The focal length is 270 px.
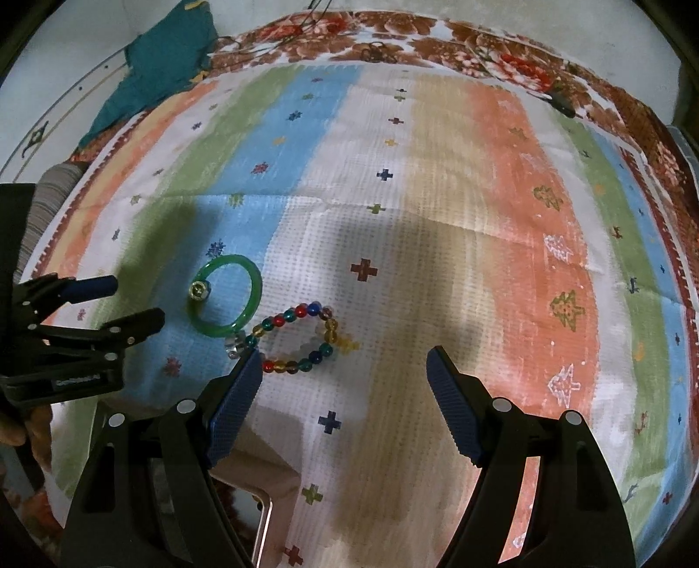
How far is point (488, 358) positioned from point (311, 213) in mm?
192

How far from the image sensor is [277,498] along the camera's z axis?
0.106 m

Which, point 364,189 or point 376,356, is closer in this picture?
point 376,356

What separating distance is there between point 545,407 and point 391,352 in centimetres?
13.8

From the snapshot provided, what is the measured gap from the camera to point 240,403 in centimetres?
8.8

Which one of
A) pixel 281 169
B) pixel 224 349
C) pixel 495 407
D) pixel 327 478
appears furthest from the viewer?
pixel 281 169

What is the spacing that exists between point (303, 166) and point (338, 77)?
26.4 cm

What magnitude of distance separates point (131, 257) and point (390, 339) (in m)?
0.296

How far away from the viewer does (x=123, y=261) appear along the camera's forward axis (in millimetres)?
236

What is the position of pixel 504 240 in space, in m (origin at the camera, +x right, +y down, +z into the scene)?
(0.141, -0.040, 0.212)

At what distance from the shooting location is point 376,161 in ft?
0.864

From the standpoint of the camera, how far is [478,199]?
9.17 inches

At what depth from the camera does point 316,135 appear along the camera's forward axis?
29.4cm

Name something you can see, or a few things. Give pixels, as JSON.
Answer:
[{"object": "metal tin", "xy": [262, 524]}, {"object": "bangle", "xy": [256, 291]}, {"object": "bead bracelet", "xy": [297, 339]}]

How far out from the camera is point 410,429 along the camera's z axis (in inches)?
6.25

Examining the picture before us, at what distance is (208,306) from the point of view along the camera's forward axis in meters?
0.209

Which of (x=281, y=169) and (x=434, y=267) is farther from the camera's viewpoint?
(x=281, y=169)

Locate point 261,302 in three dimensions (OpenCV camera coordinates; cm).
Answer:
(-6.9, 1.3, 20.6)
